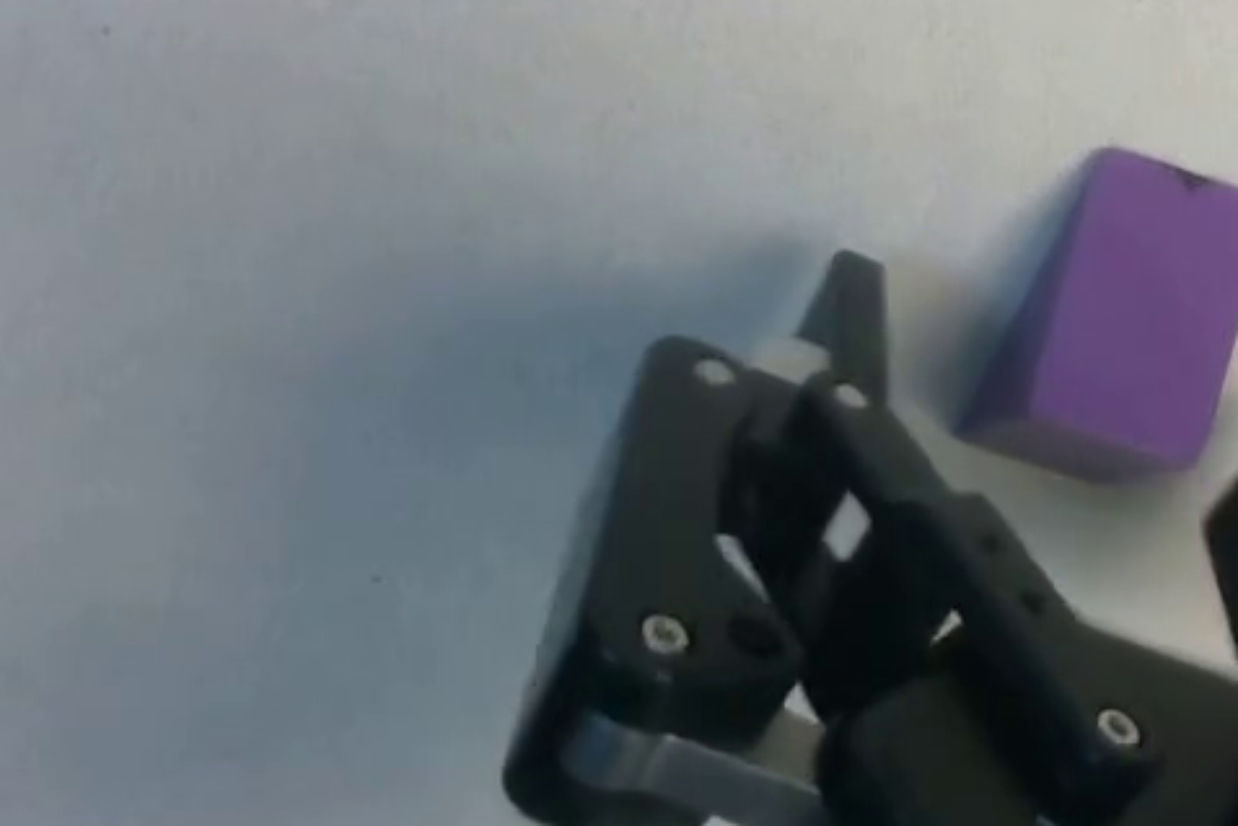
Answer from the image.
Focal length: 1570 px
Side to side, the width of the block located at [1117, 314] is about 33 mm.
